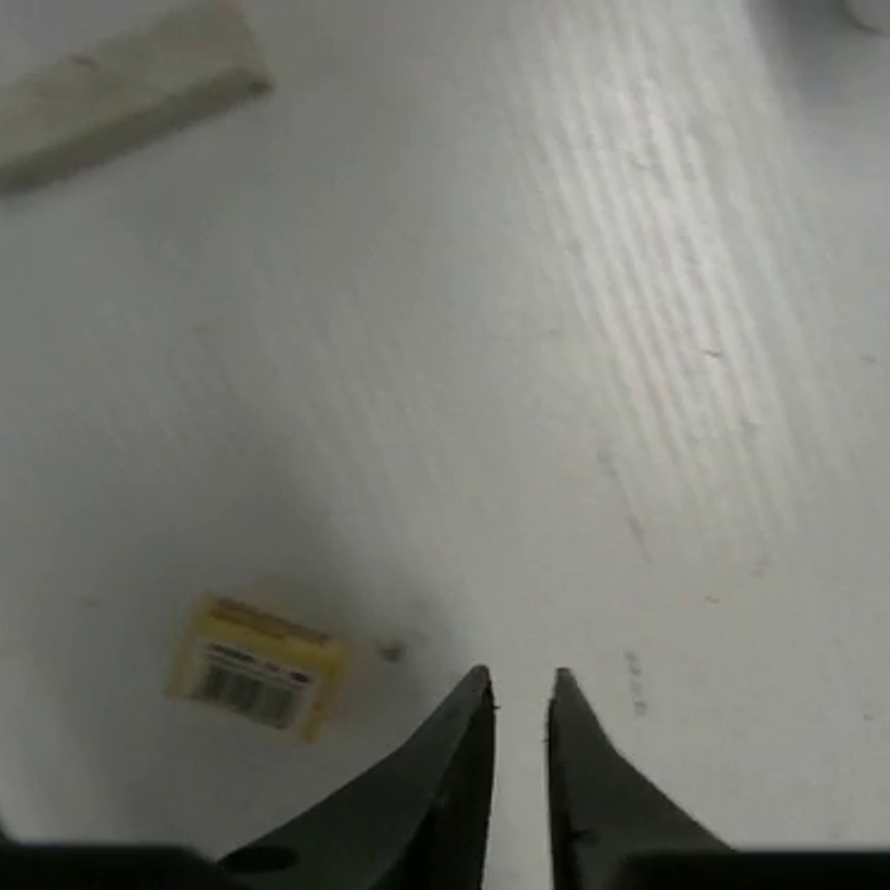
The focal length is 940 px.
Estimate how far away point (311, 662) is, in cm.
19.5
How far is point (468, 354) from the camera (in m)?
0.196
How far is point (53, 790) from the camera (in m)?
0.206
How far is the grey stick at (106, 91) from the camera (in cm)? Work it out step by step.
Physical size ≈ 1.8 cm
Edges: (88, 50), (131, 149)
Size in pixels = √((131 - 88)² + (149 - 50)²) = 108 px
Distance = focal length · physical size / size in pixels = 940 · 1.8 / 108 = 15.7 cm
